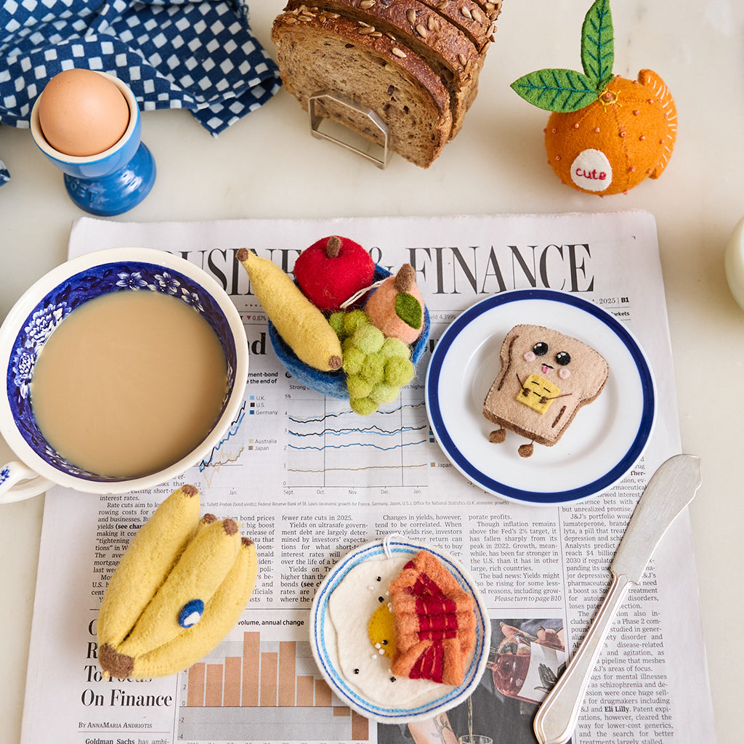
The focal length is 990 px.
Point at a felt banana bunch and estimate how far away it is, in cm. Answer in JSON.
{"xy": [175, 591], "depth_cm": 44.7}
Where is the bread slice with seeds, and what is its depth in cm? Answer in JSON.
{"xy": [364, 81], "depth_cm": 49.6}
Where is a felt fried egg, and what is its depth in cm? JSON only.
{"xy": [372, 636], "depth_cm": 47.2}
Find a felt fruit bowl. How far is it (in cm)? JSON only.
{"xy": [336, 377], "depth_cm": 45.6}
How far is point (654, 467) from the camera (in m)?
0.50
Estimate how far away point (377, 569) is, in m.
0.48
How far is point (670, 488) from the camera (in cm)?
49.4
